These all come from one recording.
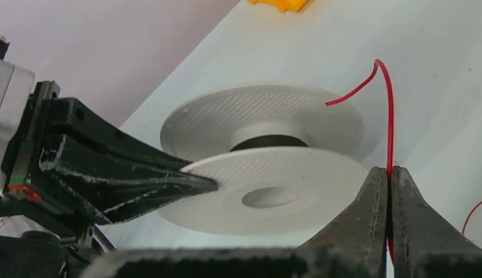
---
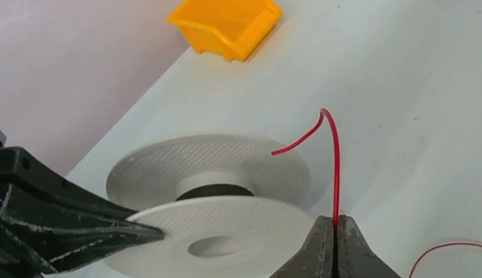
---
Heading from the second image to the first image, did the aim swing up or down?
down
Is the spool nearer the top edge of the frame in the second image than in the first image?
no
